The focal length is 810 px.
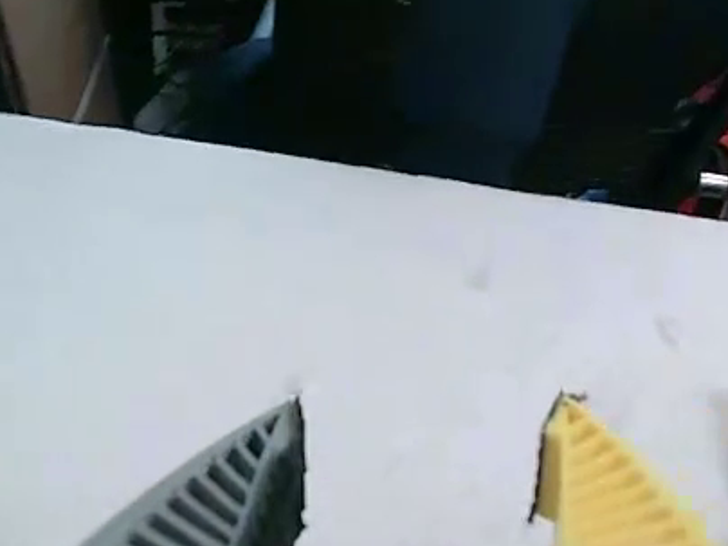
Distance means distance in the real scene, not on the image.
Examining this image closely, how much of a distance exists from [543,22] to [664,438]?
417 mm

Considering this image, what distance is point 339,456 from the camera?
14.35 inches

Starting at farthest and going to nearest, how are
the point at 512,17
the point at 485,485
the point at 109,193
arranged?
the point at 512,17
the point at 109,193
the point at 485,485

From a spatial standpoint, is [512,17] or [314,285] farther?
[512,17]

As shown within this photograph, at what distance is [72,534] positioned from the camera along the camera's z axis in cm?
32.9

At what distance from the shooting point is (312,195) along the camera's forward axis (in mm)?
503

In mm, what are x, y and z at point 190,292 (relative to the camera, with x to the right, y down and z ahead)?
(-93, 11, 434)

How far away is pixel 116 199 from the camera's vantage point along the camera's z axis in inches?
19.18

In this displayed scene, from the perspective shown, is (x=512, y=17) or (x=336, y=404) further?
(x=512, y=17)

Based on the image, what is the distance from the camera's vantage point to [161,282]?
0.438 meters

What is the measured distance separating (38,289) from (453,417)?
226 millimetres

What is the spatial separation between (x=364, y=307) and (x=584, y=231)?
6.43 inches

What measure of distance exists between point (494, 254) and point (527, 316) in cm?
5.1

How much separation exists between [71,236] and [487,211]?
0.250 meters

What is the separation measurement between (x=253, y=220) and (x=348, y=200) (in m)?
0.062

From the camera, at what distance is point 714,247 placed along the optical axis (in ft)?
1.671

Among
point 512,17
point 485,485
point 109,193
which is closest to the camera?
point 485,485

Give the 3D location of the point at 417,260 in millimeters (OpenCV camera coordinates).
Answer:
(31, -7, 468)

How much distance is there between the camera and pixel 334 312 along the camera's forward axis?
1.409 feet

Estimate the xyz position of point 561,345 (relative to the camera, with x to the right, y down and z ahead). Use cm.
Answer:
(10.4, 3.8, 43.1)

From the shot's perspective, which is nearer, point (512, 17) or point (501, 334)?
point (501, 334)

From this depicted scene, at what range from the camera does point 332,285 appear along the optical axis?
0.444 m

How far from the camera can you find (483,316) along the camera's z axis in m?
0.439
